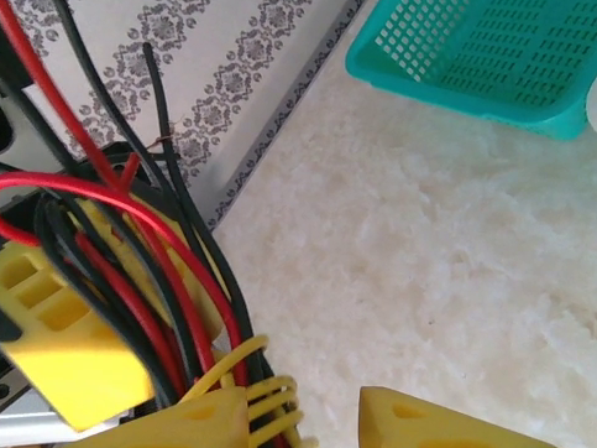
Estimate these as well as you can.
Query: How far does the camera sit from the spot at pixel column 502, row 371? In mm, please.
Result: 407 mm
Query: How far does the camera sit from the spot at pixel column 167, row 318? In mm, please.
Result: 118 mm
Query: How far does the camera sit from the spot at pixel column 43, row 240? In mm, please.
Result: 129 mm
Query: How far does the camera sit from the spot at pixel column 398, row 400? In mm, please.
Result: 84 mm
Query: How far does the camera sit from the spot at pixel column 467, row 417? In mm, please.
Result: 77 mm
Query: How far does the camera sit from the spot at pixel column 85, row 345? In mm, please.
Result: 118 mm
